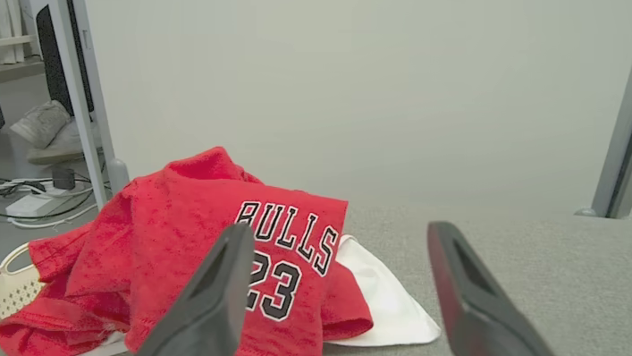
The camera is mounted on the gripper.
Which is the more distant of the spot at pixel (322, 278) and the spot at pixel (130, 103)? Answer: The spot at pixel (130, 103)
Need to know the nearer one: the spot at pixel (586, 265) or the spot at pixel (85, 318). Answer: The spot at pixel (85, 318)
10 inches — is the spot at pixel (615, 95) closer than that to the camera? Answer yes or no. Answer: No
